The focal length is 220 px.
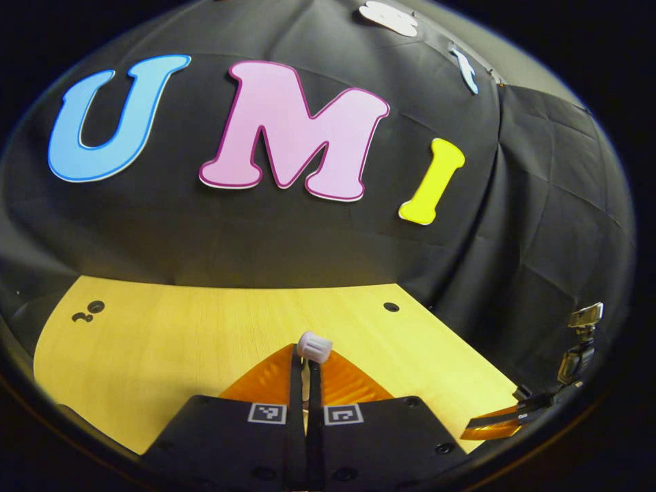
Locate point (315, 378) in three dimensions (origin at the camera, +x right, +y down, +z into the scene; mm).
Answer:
(-5, 75, 91)

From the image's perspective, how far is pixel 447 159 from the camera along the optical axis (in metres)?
0.542

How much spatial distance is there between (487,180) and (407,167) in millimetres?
508

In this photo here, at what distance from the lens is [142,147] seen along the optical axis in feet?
0.799

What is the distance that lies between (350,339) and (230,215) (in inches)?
16.34

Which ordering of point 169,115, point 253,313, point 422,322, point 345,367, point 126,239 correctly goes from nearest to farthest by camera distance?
point 345,367, point 169,115, point 126,239, point 253,313, point 422,322

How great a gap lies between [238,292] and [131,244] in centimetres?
31.2

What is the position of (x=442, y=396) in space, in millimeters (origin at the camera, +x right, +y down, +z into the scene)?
(260, 363, 315)

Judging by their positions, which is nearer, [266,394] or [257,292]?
[266,394]

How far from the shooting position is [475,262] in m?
0.764

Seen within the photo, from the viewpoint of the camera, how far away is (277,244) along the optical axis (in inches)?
19.12

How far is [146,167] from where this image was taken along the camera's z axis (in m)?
0.271

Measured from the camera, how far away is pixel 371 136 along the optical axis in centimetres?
42.2

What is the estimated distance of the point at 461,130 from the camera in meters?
0.503

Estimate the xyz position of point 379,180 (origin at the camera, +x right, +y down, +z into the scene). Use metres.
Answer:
(0.125, -0.178, 0.492)

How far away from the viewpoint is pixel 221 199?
1.236 ft

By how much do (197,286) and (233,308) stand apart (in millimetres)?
121

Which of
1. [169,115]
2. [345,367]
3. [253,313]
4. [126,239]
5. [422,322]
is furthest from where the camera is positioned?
[422,322]

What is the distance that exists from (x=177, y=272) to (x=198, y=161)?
298mm

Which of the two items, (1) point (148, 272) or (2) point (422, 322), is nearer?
(1) point (148, 272)

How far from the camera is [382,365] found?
1.330 feet

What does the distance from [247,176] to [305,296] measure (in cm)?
39.7

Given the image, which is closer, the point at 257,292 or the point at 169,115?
the point at 169,115
